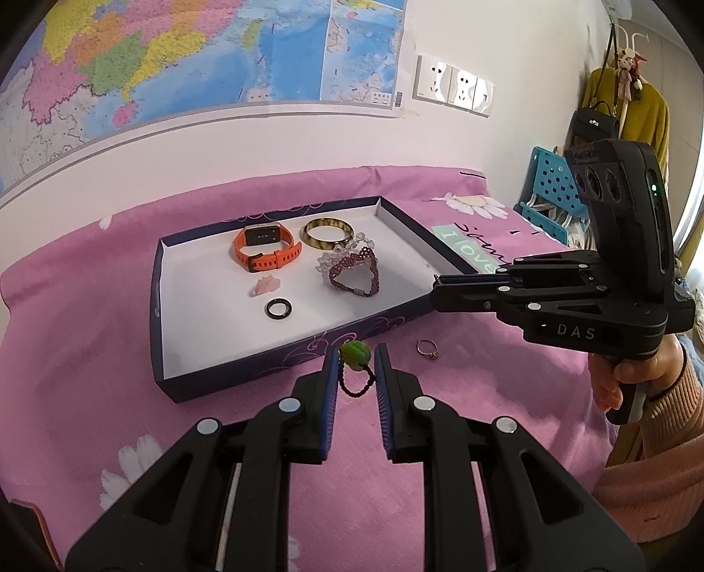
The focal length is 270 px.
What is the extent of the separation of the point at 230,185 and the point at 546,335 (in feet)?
1.27

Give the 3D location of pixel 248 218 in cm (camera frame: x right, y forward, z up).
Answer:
(-12.3, 29.1, 7.6)

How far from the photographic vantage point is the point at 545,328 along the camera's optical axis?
10.7 centimetres

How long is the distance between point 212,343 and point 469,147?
2.088 ft

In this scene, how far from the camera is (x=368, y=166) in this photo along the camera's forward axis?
0.44 meters

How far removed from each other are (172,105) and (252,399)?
347 mm

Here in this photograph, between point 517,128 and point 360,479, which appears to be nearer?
point 360,479

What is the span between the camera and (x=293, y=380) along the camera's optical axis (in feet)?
0.60

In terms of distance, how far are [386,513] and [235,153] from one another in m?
0.42

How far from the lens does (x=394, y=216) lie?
355mm

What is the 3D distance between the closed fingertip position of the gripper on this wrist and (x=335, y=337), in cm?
6.4

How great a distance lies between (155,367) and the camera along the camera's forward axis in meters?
0.14

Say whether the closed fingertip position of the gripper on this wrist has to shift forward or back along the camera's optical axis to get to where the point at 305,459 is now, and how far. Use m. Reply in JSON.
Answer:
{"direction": "back", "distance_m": 0.064}

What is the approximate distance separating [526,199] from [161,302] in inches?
41.44

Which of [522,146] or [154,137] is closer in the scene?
[154,137]

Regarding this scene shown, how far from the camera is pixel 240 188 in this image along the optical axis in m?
0.34

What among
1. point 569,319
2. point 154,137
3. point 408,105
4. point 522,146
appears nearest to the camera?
point 569,319

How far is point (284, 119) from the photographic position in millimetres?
323

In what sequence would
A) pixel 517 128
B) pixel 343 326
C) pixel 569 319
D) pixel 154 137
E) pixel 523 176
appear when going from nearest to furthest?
1. pixel 569 319
2. pixel 343 326
3. pixel 154 137
4. pixel 517 128
5. pixel 523 176

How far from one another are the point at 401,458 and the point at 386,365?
0.04 metres

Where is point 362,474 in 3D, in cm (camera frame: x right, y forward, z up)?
(0.5, 13.8, -11.8)

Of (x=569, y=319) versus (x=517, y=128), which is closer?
(x=569, y=319)

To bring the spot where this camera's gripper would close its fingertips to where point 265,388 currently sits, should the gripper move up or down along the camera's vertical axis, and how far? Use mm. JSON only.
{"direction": "down", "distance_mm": 40}

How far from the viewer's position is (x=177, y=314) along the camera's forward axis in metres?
0.21

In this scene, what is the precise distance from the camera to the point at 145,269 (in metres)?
0.25

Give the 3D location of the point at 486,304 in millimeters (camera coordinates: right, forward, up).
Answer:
(78, 146, -12)

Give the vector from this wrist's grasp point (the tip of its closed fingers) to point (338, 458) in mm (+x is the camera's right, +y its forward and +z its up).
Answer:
(-10, 14, -75)
